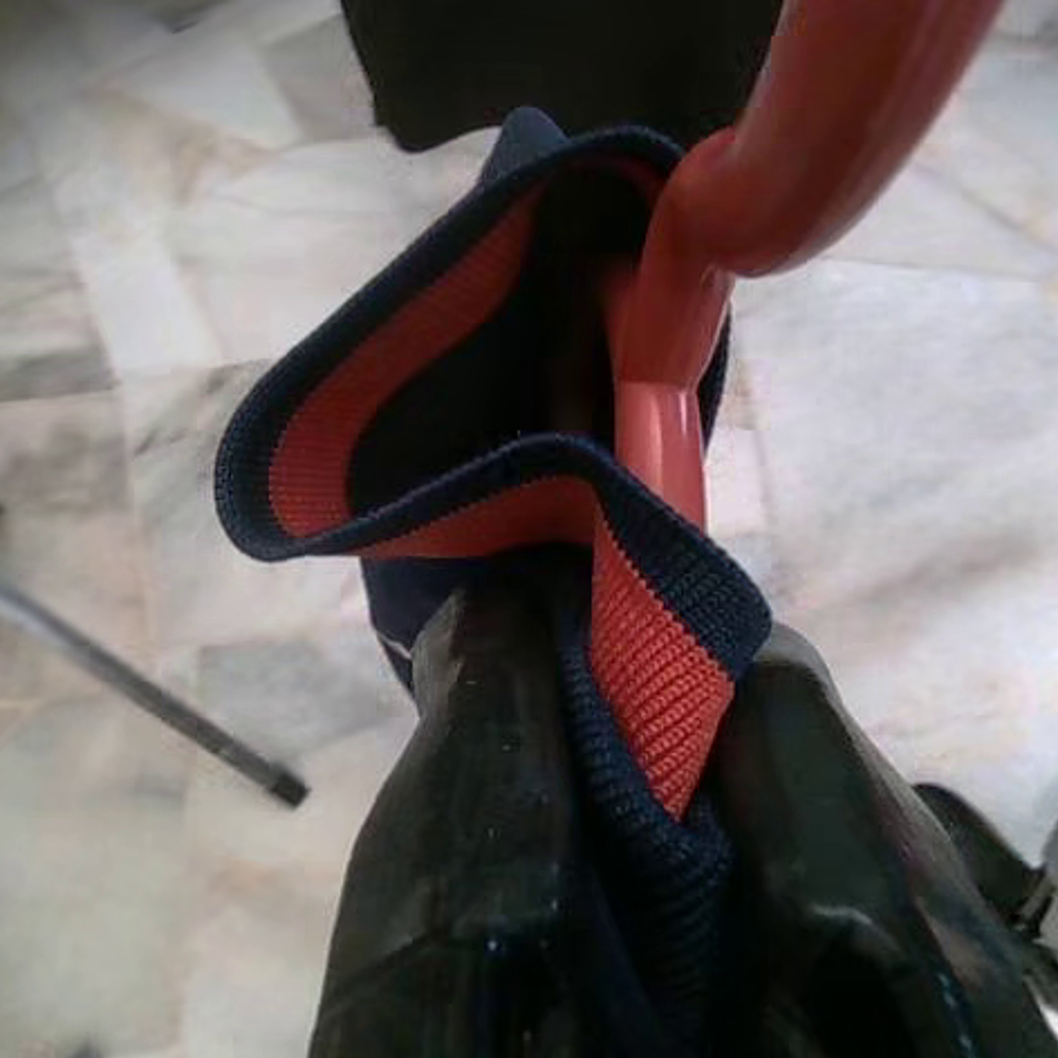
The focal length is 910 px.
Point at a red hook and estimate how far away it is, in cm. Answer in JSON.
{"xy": [861, 72], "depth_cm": 5.2}
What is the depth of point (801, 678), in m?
0.065
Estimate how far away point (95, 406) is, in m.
0.938
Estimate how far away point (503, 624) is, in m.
0.071
